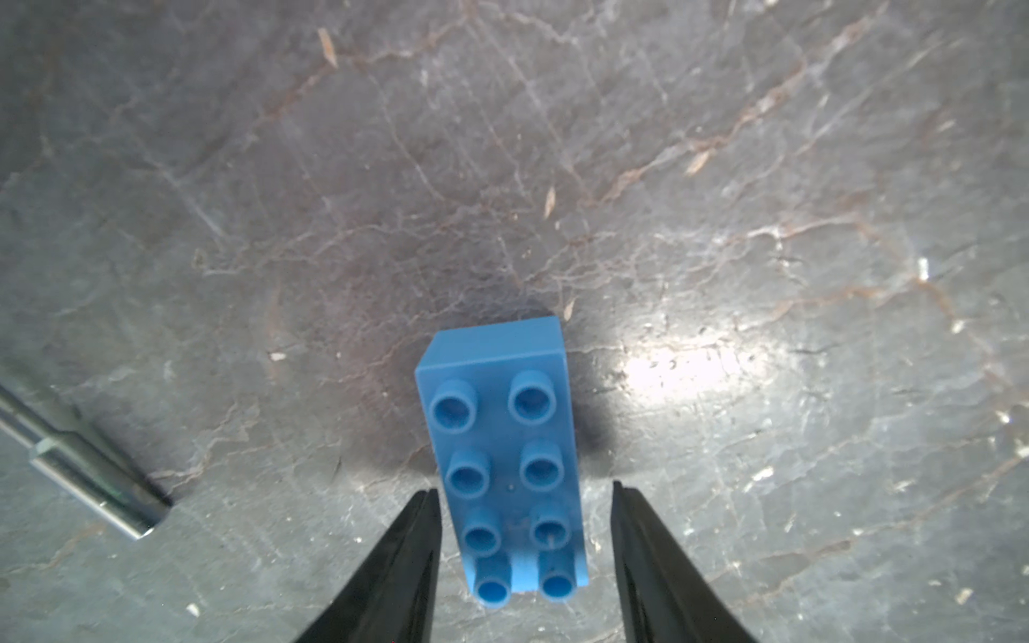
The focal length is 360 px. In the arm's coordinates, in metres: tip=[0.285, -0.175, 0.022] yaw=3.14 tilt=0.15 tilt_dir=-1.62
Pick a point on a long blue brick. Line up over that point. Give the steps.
Long blue brick: pixel (504, 462)
Where the gripper would land: (519, 517)
Error right in the image ≈ -0.003 m
Error up in the image ≈ 0.023 m
Image right, in the arm's axes = (cos(yaw), sin(yaw)) = (cos(3.14), sin(3.14)) = (-1.000, 0.002)
Image up, in the arm's axes = (-sin(yaw), cos(yaw)) = (-0.002, -1.000)
Move = error right · image right + error up · image up = -0.003 · (-1.000, 0.002) + 0.023 · (-0.002, -1.000) = (0.003, -0.023) m
Target = tip + move = (0.285, -0.175) + (0.003, -0.023) = (0.288, -0.198) m
Length of the move = √(0.003² + (-0.023)²) = 0.023 m
Lined up before moving (within 0.02 m)? 0.023 ≥ 0.02, so no
